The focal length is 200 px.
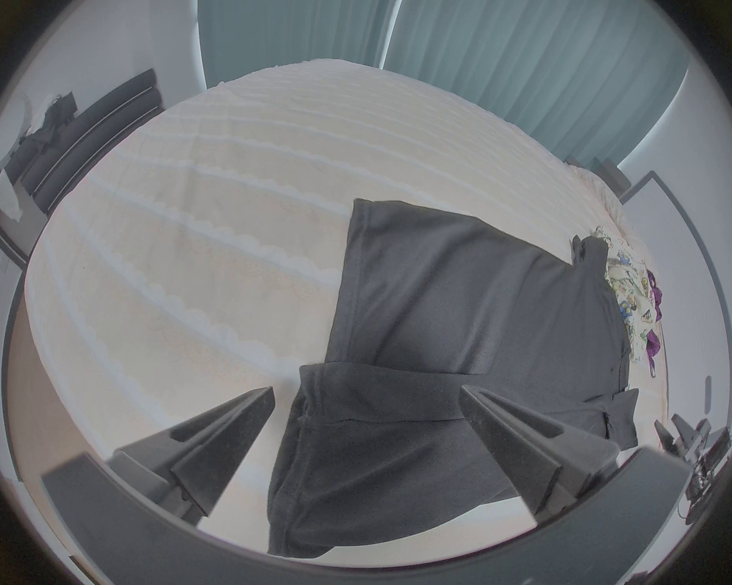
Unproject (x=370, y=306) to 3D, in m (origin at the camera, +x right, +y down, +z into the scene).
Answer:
(0.004, 0.011, 0.155)

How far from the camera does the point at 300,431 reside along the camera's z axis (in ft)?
0.362

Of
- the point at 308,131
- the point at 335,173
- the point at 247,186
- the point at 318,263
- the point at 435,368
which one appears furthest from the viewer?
the point at 308,131

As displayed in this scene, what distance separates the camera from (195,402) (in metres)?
0.103

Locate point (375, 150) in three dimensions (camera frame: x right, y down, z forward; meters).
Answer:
(0.015, -0.212, 0.264)

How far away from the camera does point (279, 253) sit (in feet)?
0.543

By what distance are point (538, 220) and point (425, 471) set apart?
1.379 feet

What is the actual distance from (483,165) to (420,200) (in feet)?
0.775

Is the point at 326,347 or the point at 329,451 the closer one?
the point at 329,451

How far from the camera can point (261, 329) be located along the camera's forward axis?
0.137m

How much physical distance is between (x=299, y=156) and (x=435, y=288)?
0.774 feet

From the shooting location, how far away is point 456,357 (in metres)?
0.148

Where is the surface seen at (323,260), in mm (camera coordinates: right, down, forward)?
(-36, -27, 171)

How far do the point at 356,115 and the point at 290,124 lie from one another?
0.134m

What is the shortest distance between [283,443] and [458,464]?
126mm

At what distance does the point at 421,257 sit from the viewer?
0.181 meters

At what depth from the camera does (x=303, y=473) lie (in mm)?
94

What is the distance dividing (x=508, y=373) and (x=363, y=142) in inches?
13.85

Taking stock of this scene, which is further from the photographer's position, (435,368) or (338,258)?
(338,258)

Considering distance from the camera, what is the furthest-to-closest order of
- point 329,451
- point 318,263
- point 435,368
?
point 318,263 > point 435,368 > point 329,451

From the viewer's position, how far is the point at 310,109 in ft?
0.988

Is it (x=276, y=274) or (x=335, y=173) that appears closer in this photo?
(x=276, y=274)

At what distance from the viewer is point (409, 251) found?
0.182m
